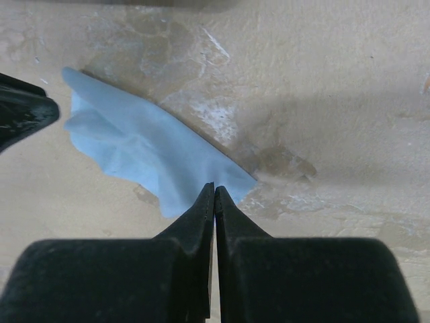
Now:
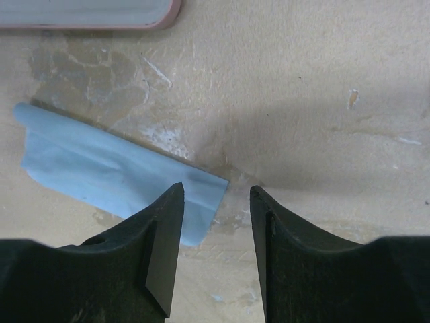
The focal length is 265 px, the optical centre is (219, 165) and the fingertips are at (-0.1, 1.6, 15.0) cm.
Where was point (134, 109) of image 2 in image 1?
[188, 83]
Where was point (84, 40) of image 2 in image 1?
[144, 9]
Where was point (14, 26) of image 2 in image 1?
out of view
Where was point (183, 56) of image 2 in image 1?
[246, 29]
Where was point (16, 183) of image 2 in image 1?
[62, 153]
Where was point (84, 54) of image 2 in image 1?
[142, 24]
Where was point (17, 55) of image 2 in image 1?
[74, 23]
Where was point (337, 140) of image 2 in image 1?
[403, 127]
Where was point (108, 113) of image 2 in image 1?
[160, 86]
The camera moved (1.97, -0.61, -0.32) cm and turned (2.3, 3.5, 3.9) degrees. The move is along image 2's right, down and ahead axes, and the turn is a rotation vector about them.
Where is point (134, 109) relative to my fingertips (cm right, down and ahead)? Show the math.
In image 1: (188, 83)
Lens distortion: small
With the camera's turn undone = (188, 83) rotated by (-2.3, -3.5, -3.9) degrees = (167, 97)
Disparity in x = 167 − 134 = 33 px
Pixels from centre = 167 − 219 = -52 px
Depth = (focal length × move right − pixels from centre × move ahead) ÷ disparity = (265 × 1.97 − (-52) × (-0.32)) ÷ 33 = (522.05 − 16.64) ÷ 33 = 505.41 ÷ 33 = 15.3 cm
Right of the camera = (x − centre x) × depth ÷ focal length = (134 − 219) × 15.3 ÷ 265 = -4.9 cm
Down from the camera = (y − centre y) × depth ÷ focal length = (109 − 165) × 15.3 ÷ 265 = -3.2 cm
From the fingertips = (right, down, depth) − fingertips = (-4.9, -3.2, 15.3) − (-0.1, 1.6, 15.0) = (-4.8, -4.8, 0.3) cm
If I closed now, would that point be between the fingertips? no
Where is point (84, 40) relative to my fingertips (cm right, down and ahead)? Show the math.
In image 1: (144, 9)
Lens distortion: small
With the camera's turn undone = (144, 9) rotated by (-2.3, -3.5, -3.9) degrees = (118, 26)
Disparity in x = 118 − 84 = 34 px
Pixels from centre = 118 − 219 = -101 px
Depth = (focal length × move right − pixels from centre × move ahead) ÷ disparity = (265 × 1.97 − (-101) × (-0.32)) ÷ 34 = (522.05 − 32.32) ÷ 34 = 489.73 ÷ 34 = 14.4 cm
Right of the camera = (x − centre x) × depth ÷ focal length = (84 − 219) × 14.4 ÷ 265 = -7.3 cm
Down from the camera = (y − centre y) × depth ÷ focal length = (40 − 165) × 14.4 ÷ 265 = -6.8 cm
From the fingertips = (right, down, depth) − fingertips = (-7.3, -6.8, 14.4) − (-0.1, 1.6, 15.0) = (-7.2, -8.4, -0.6) cm
If I closed now, would that point be between the fingertips? no
